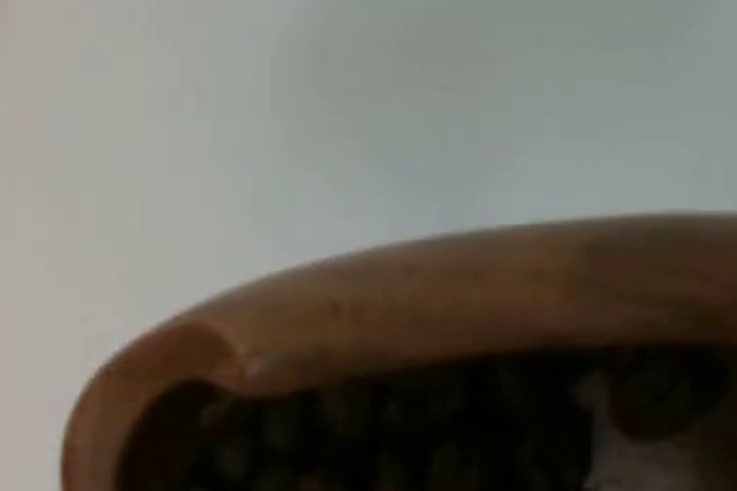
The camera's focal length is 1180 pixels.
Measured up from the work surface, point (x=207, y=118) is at 0.000 metres.
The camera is 0.293 metres above the work surface.
